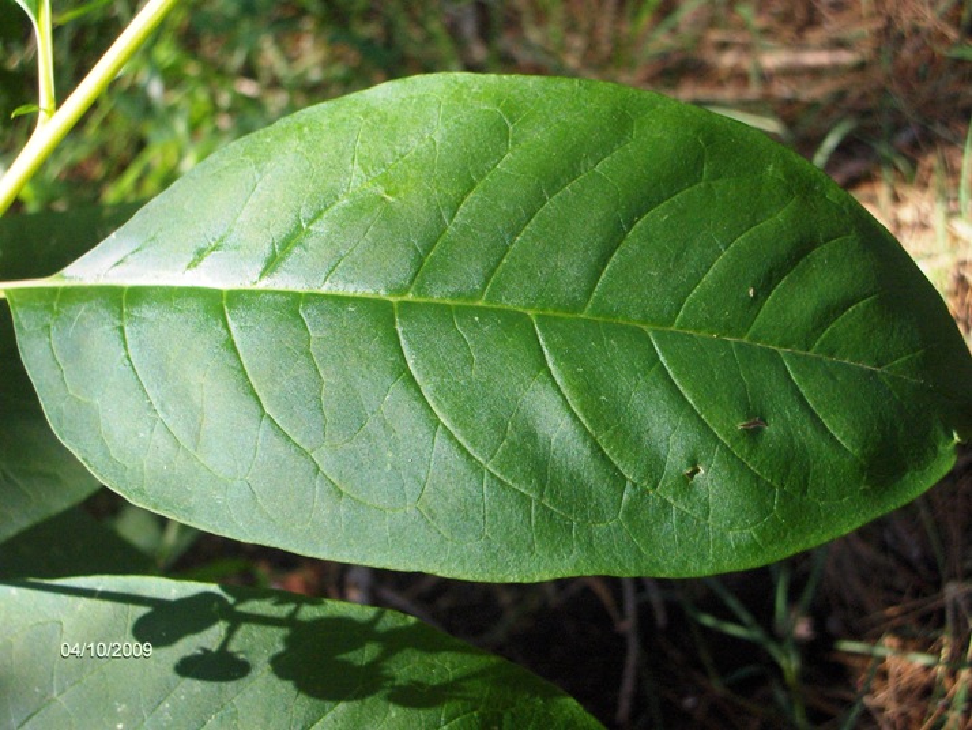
**Question:** What length does the leaf midrib at (456, 303) have?
**Answer:** 13.5 cm

**Question:** How far back from the lens is the leaf midrib at (456, 303)?
**Answer:** 18.4 cm

